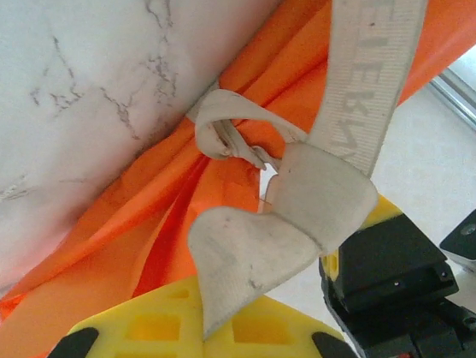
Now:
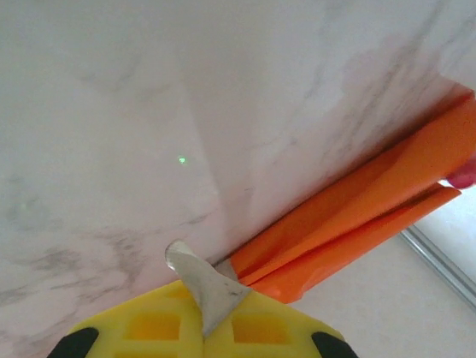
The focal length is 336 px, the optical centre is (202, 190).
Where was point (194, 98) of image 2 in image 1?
out of view
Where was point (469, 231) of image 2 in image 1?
out of view
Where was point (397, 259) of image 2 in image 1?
[439, 130]
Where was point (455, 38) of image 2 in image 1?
out of view
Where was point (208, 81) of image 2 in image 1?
out of view
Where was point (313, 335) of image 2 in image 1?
on the gripper
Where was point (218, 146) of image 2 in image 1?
out of view
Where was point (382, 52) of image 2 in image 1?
out of view
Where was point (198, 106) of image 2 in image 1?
out of view
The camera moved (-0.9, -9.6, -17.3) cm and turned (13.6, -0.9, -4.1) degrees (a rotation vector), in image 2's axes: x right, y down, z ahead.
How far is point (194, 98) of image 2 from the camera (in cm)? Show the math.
Same point in image 1: out of view, so can't triangulate
Estimated depth ≈ 11.4 cm
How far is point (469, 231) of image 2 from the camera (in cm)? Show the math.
Same point in image 1: out of view, so can't triangulate
Estimated depth ≈ 64.4 cm
